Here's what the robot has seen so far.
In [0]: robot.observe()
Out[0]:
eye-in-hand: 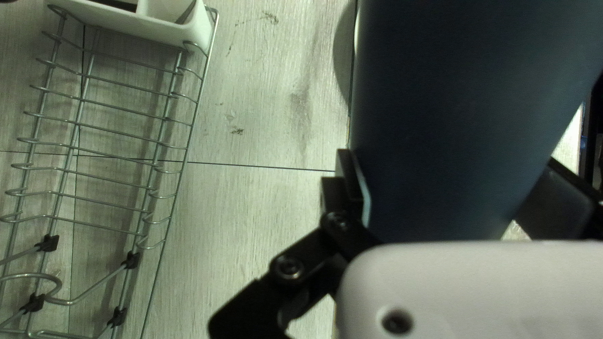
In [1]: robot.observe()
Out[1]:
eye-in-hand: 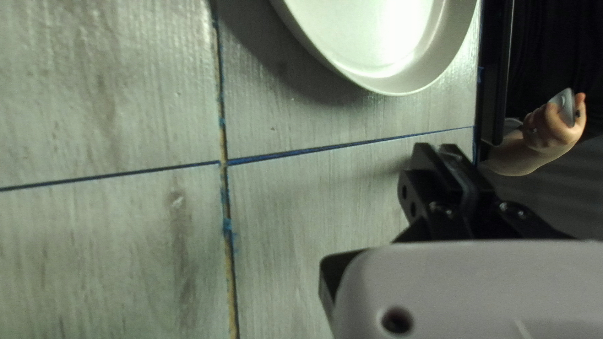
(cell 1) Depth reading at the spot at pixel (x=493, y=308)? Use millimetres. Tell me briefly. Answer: Around 66 mm.
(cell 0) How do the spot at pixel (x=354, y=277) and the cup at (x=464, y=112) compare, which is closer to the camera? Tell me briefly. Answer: the spot at pixel (x=354, y=277)
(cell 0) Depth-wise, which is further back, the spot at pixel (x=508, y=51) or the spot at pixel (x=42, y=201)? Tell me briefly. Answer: That's the spot at pixel (x=42, y=201).
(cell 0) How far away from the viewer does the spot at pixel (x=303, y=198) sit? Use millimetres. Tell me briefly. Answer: Roughly 410 mm.
